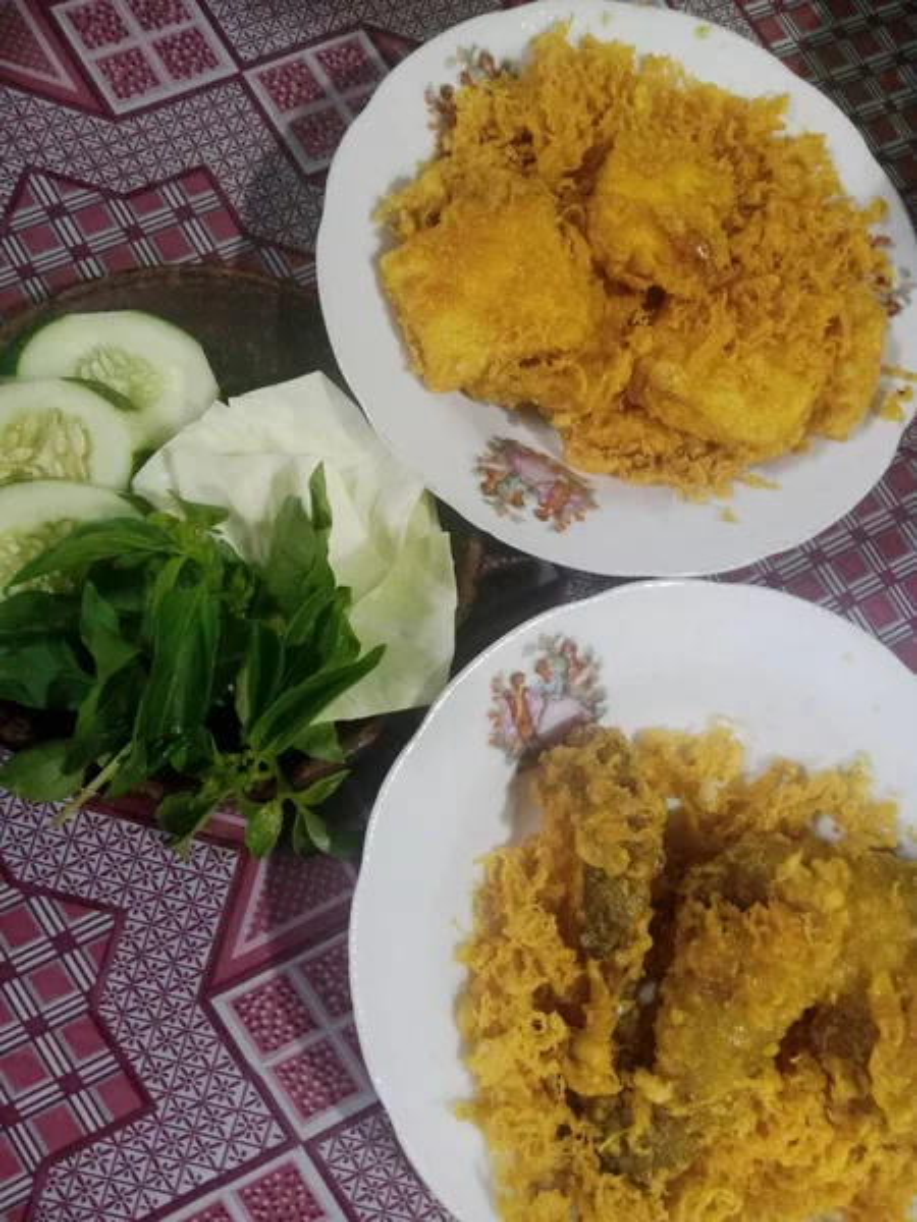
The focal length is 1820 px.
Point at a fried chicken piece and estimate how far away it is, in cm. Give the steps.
Location: (606, 884)
Edges: (602, 730), (610, 1088)
Size in pixels = √((610 − 602)² + (1088 − 730)²) = 358 px
Actual size ≈ 12.7 cm
Distance = focal length × actual size / size in pixels = 1820 × 12.7 / 358 = 64.6 cm
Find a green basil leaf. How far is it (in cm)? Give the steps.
Location: (178, 669)
Edges: (162, 756), (196, 585)
Size in pixels = √((196 − 162)² + (756 − 585)²) = 174 px
Actual size ≈ 5.8 cm
Distance = focal length × actual size / size in pixels = 1820 × 5.8 / 174 = 60.7 cm
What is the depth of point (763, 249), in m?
0.683
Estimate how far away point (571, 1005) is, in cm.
65.9
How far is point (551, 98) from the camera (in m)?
0.677
